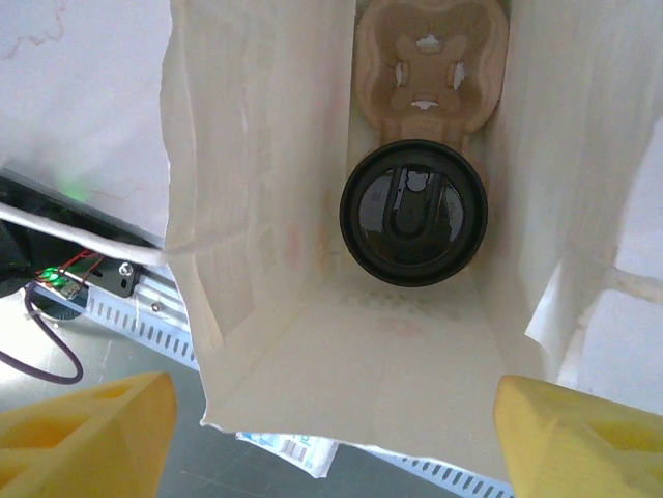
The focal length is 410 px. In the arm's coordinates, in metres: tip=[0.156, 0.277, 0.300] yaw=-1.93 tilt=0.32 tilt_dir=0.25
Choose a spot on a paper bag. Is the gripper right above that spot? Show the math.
Paper bag: pixel (259, 187)
Going straight down, the gripper lands at: (383, 253)
Offset right in the picture: about -0.053 m
Offset up in the picture: about 0.042 m
Picture right, in the arm's axes = (cos(yaw), sin(yaw)) = (cos(-1.93), sin(-1.93)) = (-0.352, -0.936)
Picture up, in the arm's axes = (-sin(yaw), cos(yaw)) = (0.936, -0.352)
Move = offset right * picture right + offset up * picture up = -0.053 * (-0.352, -0.936) + 0.042 * (0.936, -0.352) = (0.058, 0.035) m
New position = tip + move = (0.156, 0.277) + (0.058, 0.035) = (0.214, 0.312) m
Distance to move = sqrt(0.058^2 + 0.035^2) = 0.068 m
Lined up (within 0.02 m)? 0.068 >= 0.02, so no
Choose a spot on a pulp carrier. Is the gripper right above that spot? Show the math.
Pulp carrier: pixel (430, 57)
Going straight down, the gripper lands at: (383, 253)
Offset right in the picture: about 0.025 m
Offset up in the picture: about 0.140 m
Picture right, in the arm's axes = (cos(yaw), sin(yaw)) = (cos(-1.93), sin(-1.93)) = (-0.352, -0.936)
Picture up, in the arm's axes = (-sin(yaw), cos(yaw)) = (0.936, -0.352)
Move = offset right * picture right + offset up * picture up = 0.025 * (-0.352, -0.936) + 0.140 * (0.936, -0.352) = (0.122, -0.073) m
New position = tip + move = (0.156, 0.277) + (0.122, -0.073) = (0.278, 0.204) m
Distance to move = sqrt(0.122^2 + (-0.073)^2) = 0.142 m
Lined up (within 0.02 m)? 0.142 >= 0.02, so no
